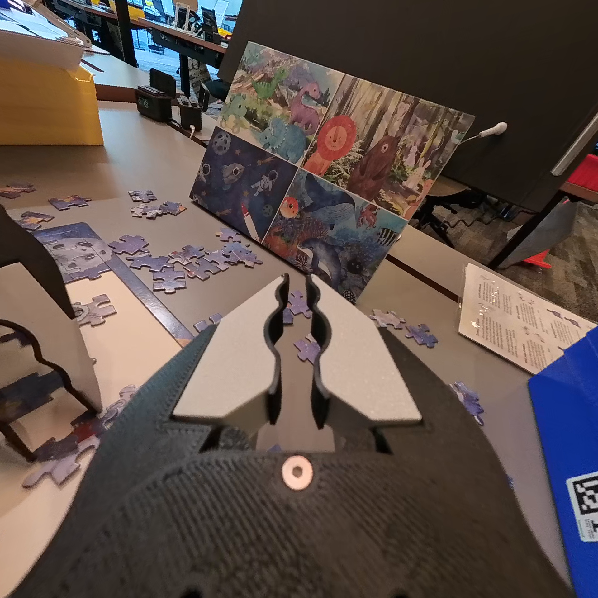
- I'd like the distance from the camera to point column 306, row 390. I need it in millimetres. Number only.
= 218
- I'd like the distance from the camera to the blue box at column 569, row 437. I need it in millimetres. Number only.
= 209
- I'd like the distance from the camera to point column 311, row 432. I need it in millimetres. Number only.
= 195
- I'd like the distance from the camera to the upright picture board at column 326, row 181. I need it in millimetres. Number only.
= 307
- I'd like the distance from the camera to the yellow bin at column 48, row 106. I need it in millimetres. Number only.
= 375
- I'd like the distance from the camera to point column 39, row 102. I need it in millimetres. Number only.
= 366
